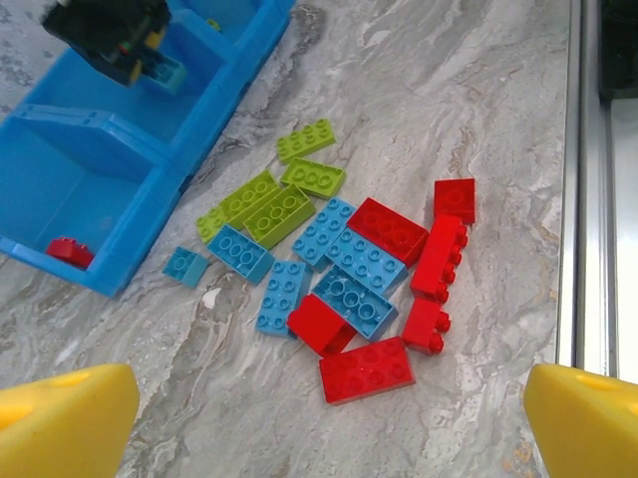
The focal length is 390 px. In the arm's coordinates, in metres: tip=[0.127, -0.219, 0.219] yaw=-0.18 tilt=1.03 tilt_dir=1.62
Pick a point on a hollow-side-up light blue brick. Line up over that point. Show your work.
Hollow-side-up light blue brick: pixel (186, 266)
Spot straight below the gripper: (441, 440)
Error right in the image ≈ -0.216 m
Error up in the image ≈ 0.155 m
Image right, in the arm's axes = (cos(yaw), sin(yaw)) = (cos(-0.18), sin(-0.18)) = (0.984, -0.179)
Image up, in the arm's axes = (-sin(yaw), cos(yaw)) = (0.179, 0.984)
Move = error right · image right + error up · image up = -0.216 · (0.984, -0.179) + 0.155 · (0.179, 0.984) = (-0.185, 0.191) m
New position = tip + move = (0.127, -0.219) + (-0.185, 0.191) = (-0.058, -0.028) m
Distance to move = √((-0.185)² + 0.191²) = 0.266 m
Lined up before moving (within 0.02 m)? 0.266 ≥ 0.02, so no
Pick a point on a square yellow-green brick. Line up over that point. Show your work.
Square yellow-green brick: pixel (315, 136)
Spot straight below the gripper: (441, 440)
Error right in the image ≈ -0.086 m
Error up in the image ≈ 0.290 m
Image right, in the arm's axes = (cos(yaw), sin(yaw)) = (cos(-0.18), sin(-0.18)) = (0.984, -0.179)
Image up, in the arm's axes = (-sin(yaw), cos(yaw)) = (0.179, 0.984)
Move = error right · image right + error up · image up = -0.086 · (0.984, -0.179) + 0.290 · (0.179, 0.984) = (-0.033, 0.301) m
New position = tip + move = (0.127, -0.219) + (-0.033, 0.301) = (0.094, 0.082) m
Distance to move = √((-0.033)² + 0.301²) = 0.303 m
Lined up before moving (within 0.02 m)? 0.303 ≥ 0.02, so no
